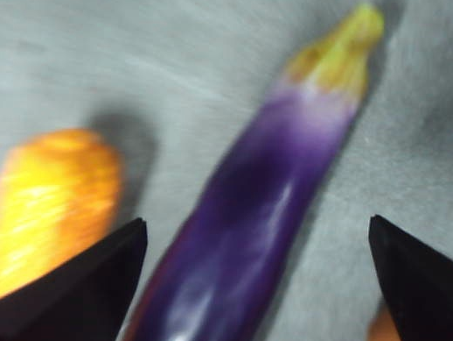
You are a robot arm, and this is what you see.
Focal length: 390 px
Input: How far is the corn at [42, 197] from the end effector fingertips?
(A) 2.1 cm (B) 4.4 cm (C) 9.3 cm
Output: C
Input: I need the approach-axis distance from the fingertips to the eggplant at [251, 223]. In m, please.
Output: 0.008 m
